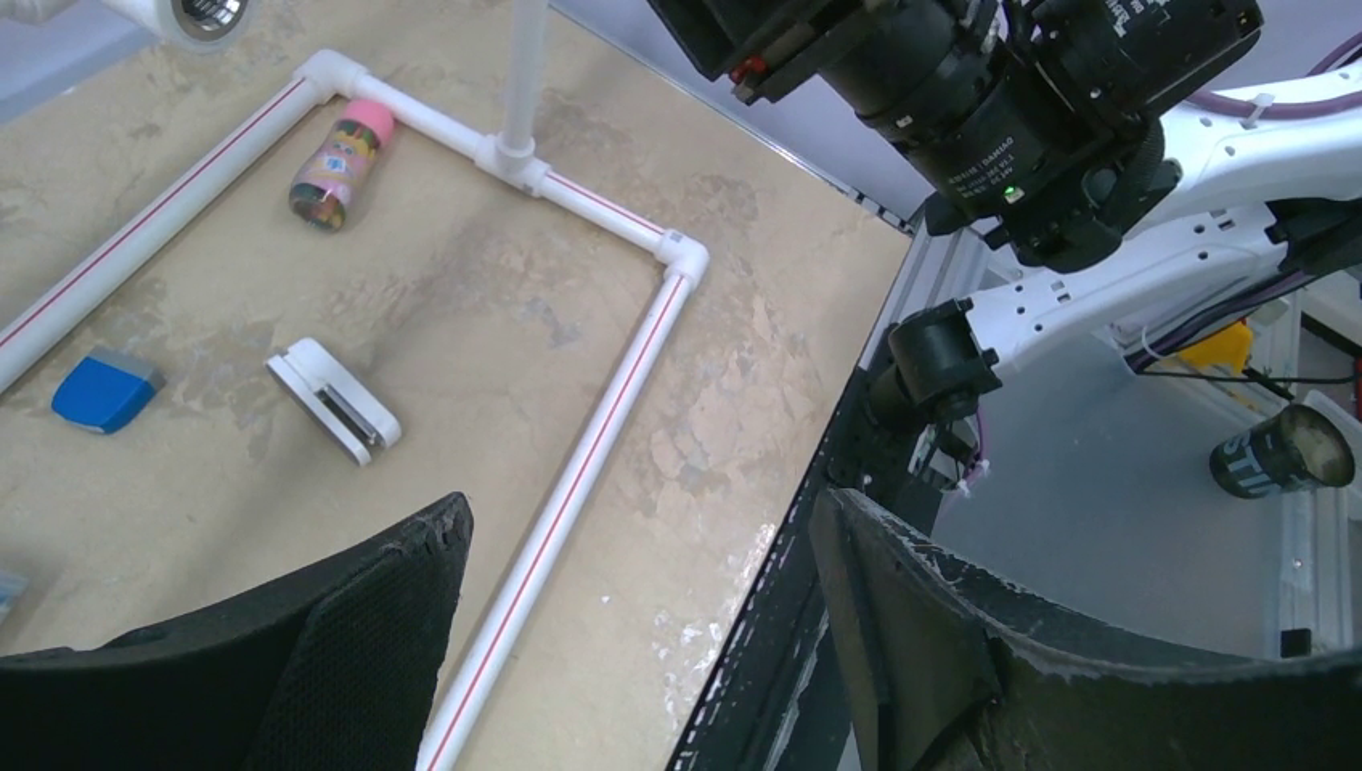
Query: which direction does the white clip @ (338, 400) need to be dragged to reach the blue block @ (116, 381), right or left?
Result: left
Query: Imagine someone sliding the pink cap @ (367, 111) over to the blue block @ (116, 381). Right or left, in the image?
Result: left
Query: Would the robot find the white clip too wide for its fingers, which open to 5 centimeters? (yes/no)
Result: no
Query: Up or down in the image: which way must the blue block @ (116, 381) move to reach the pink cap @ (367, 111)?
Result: up
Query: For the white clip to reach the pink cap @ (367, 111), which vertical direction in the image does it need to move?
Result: up
